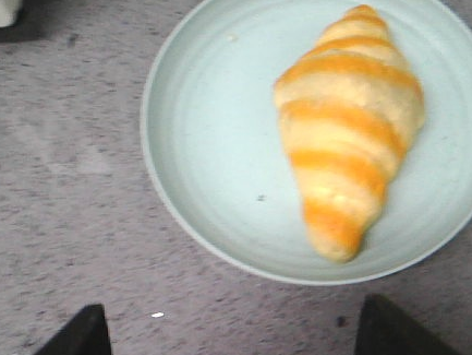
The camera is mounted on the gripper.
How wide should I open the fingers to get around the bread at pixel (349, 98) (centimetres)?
Probably around 7.8 cm.

